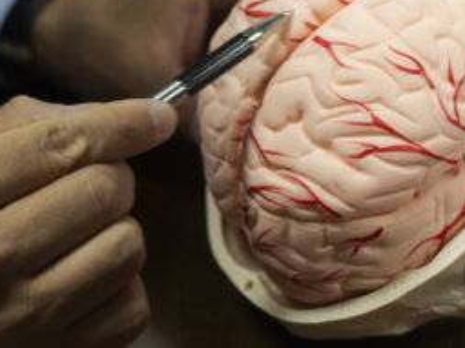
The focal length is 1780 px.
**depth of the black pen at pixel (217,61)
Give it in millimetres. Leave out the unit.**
680

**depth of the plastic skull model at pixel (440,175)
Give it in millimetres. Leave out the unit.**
661

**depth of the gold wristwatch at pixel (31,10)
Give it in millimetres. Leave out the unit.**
894

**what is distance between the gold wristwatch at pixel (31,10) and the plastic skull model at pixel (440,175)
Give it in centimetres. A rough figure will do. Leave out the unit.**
29

